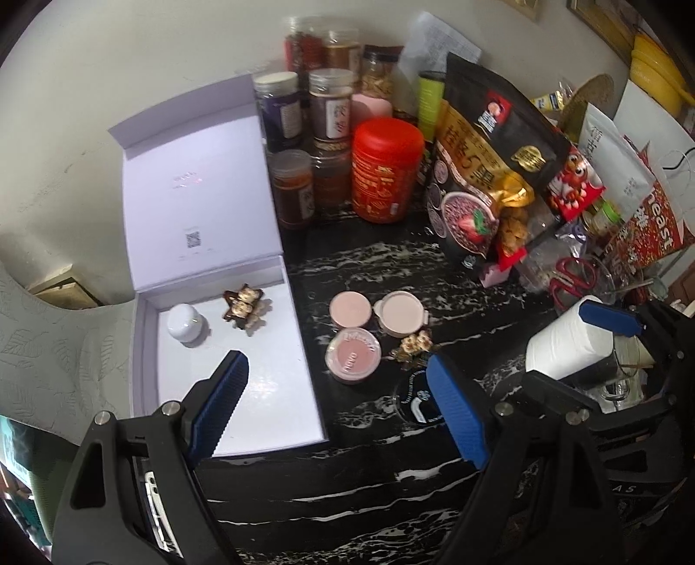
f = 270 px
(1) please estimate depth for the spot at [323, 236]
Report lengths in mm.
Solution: ~422 mm
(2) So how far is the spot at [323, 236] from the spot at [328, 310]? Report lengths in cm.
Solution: ~13.0 cm
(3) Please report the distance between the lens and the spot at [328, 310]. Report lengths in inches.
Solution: ~13.9 in
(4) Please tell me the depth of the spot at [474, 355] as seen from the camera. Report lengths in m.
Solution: ~0.316 m
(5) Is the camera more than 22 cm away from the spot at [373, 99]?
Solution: yes
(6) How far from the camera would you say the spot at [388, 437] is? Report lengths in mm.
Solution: ~266 mm
